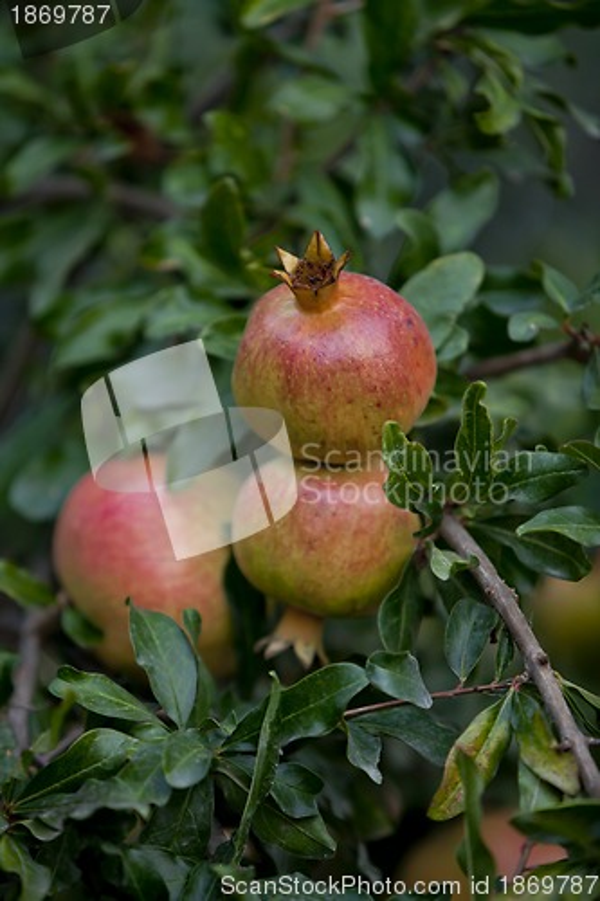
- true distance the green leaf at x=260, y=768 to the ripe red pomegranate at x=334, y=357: 155 millimetres
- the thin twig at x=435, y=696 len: 63 millimetres
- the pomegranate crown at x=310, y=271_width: 26 millimetres
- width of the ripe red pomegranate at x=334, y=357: 75 millimetres
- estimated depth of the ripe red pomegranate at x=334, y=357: 680 millimetres
